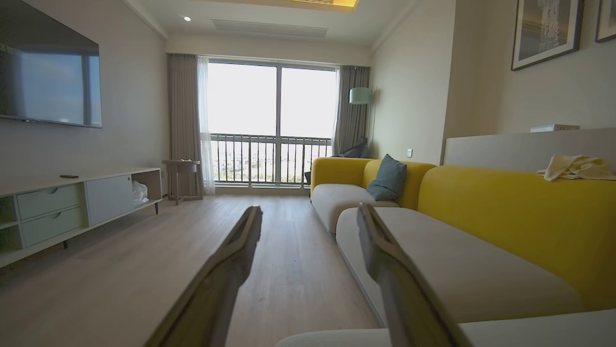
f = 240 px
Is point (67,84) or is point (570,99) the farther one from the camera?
Point (67,84).
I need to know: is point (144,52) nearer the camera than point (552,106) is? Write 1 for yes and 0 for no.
0
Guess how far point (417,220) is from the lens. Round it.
1.3 metres.
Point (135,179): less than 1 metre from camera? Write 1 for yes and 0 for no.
0
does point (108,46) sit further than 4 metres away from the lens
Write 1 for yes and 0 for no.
0
